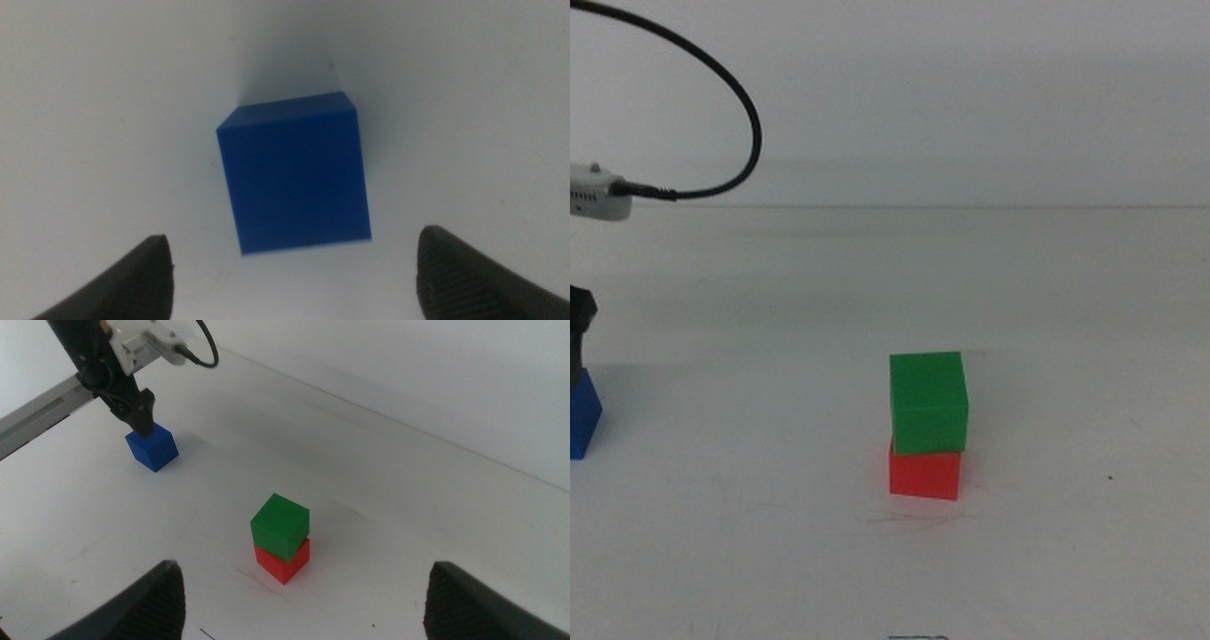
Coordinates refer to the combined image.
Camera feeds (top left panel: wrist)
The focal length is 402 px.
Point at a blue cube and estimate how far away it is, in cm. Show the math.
Location: (294, 173)
Endpoints: (226, 181), (363, 164)
Span in the image = √((363 − 226)² + (181 − 164)²) = 138 px
Real span ≈ 5.0 cm
Distance from the camera = focal length × real span ÷ span in the image = 402 × 5.0 ÷ 138 = 14.6 cm
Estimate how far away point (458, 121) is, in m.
0.189
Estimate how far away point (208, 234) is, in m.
0.210
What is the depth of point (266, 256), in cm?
21.2
